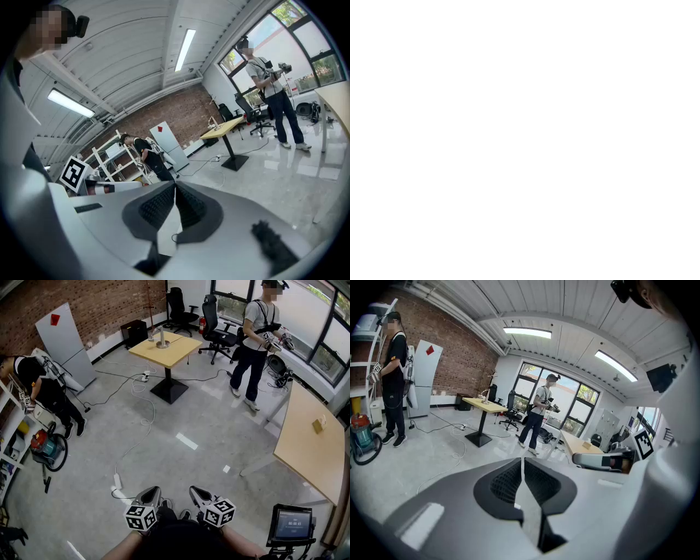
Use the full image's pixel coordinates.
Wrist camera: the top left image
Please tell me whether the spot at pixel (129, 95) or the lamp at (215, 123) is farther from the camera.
The spot at pixel (129, 95) is the farther one.
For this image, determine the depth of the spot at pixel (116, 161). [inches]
Its depth is about 99.2 inches.
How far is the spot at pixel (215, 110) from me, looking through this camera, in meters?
The camera is 3.483 meters from the spot at pixel (215, 110).
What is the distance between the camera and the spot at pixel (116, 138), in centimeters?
Estimated at 205.3 centimeters.
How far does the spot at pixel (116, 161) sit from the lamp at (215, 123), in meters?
I'd say 3.218 meters.
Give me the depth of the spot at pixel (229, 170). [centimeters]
Somewhere near 129.1 centimeters.
